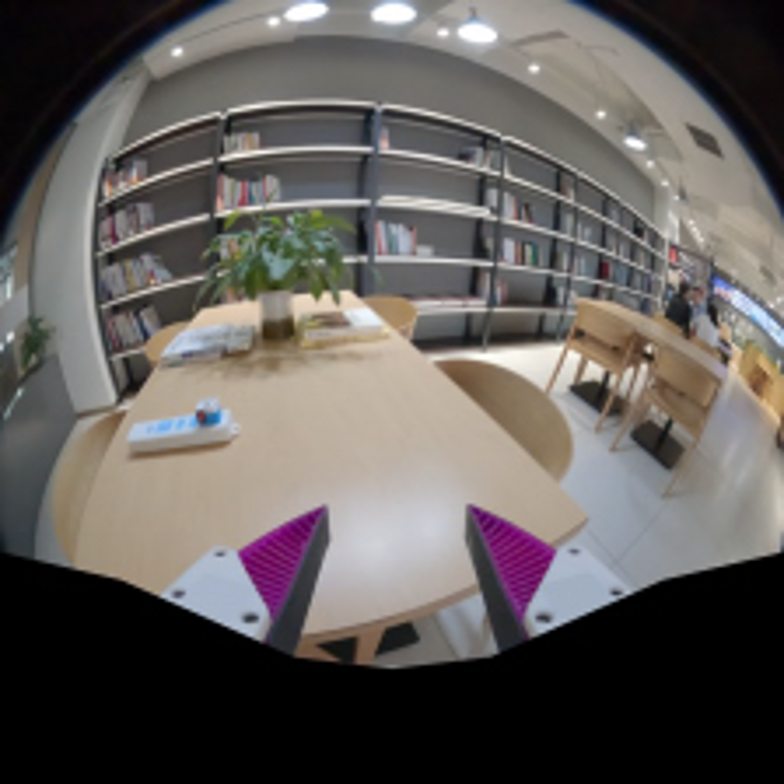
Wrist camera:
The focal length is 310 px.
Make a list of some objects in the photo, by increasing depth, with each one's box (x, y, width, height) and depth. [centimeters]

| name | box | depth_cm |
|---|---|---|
| white power strip | [126, 410, 116, 45] | 37.8 |
| wooden table | [74, 332, 510, 333] | 45.2 |
| wooden chair | [438, 360, 136, 120] | 64.3 |
| book | [161, 326, 91, 42] | 66.6 |
| book | [298, 308, 90, 38] | 77.4 |
| wooden chair | [144, 322, 45, 46] | 86.4 |
| wooden chair | [364, 298, 52, 42] | 124.9 |
| wooden chair | [546, 301, 98, 129] | 163.6 |
| gray metal bookshelf | [94, 98, 574, 284] | 195.6 |

